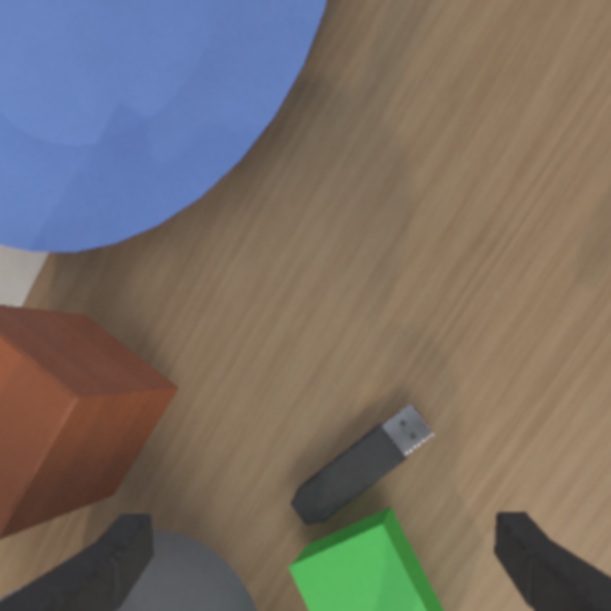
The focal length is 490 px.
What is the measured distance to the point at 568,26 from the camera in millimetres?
157

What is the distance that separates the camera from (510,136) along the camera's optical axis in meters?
0.158

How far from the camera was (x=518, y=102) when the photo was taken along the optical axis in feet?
0.521

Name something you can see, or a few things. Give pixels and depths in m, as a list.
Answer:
- cube (28, 414): 0.142 m
- block (373, 604): 0.137 m
- plate (94, 4): 0.210 m
- USB stick (361, 466): 0.152 m

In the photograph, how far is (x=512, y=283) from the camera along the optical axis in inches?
6.02

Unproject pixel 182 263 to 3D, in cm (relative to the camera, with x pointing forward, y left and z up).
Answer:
(19.1, 4.6, 1.5)

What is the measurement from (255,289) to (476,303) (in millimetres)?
77

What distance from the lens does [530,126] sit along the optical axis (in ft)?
0.515

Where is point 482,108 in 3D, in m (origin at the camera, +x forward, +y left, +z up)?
(0.162, -0.057, 0.063)

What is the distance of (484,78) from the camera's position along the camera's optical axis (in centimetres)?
16.3

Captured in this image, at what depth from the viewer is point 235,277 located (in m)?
0.183

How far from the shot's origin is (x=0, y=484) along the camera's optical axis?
0.142 m
